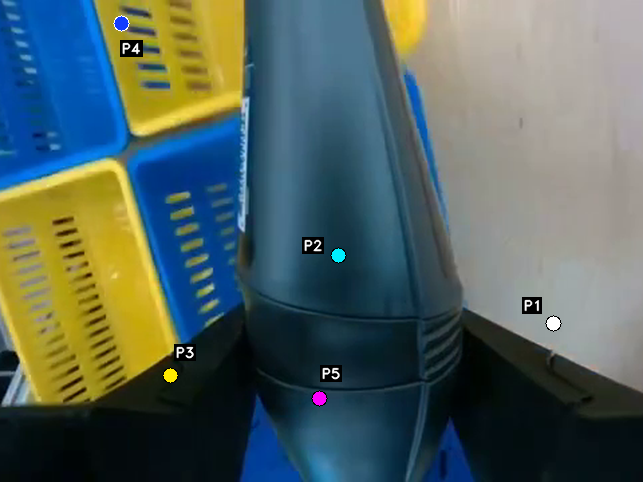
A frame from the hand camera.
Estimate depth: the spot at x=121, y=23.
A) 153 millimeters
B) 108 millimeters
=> A
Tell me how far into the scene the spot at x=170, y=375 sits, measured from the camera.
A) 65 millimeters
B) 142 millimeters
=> A
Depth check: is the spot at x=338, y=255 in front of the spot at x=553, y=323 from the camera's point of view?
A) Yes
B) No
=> A
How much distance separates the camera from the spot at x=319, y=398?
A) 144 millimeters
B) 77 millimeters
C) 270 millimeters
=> B
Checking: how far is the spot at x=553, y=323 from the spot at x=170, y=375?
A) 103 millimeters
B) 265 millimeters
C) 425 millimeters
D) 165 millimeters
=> D
